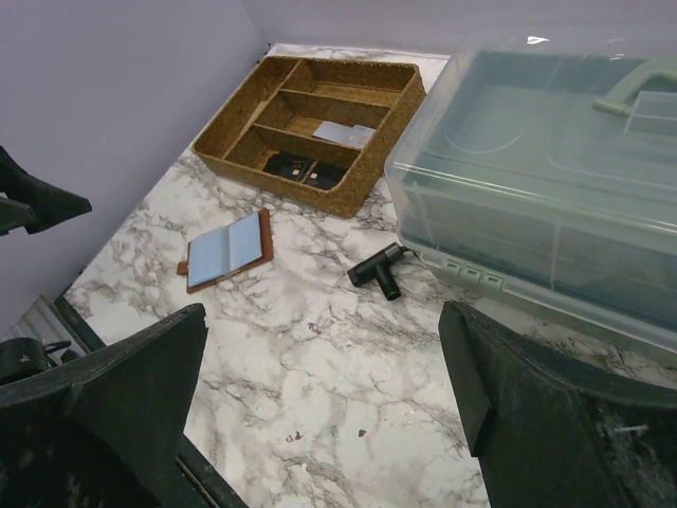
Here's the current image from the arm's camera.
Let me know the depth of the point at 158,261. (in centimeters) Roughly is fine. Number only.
73
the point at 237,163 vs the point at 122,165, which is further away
point at 122,165
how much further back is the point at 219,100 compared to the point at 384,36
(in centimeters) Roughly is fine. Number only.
19
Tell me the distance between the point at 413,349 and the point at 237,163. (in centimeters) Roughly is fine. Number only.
45
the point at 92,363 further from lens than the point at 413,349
Nope
